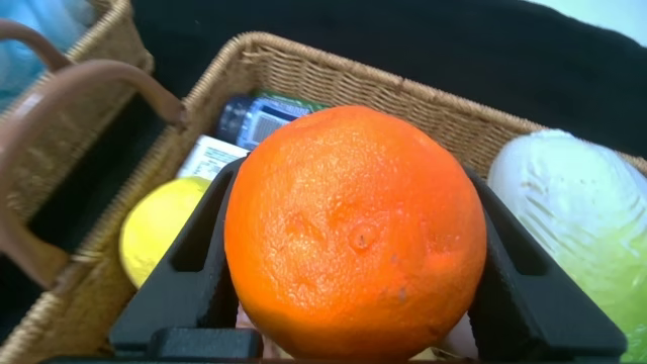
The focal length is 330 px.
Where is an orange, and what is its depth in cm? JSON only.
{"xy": [356, 220], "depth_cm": 7.0}
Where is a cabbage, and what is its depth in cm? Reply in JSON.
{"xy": [569, 187], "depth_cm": 15.7}
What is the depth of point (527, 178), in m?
0.165
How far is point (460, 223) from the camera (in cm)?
7.6
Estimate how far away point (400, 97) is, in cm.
25.8
